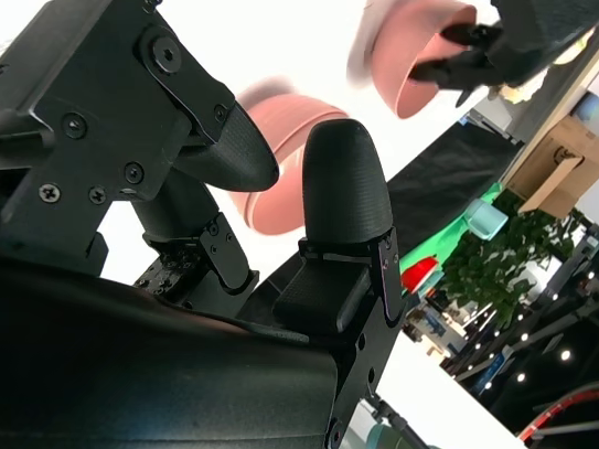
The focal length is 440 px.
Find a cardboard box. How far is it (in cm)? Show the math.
Location: (570, 159)
Edge pixels: (520, 212), (596, 136)
Size in pixels = √((596 - 520)² + (212 - 136)²) = 107 px
Real size ≈ 46.8 cm
Depth = focal length × real size / size in pixels = 440 × 46.8 / 107 = 192.4 cm
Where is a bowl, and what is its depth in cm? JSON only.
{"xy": [408, 40], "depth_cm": 36.4}
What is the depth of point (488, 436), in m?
2.163
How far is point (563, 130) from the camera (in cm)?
195.7
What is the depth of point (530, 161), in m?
2.009
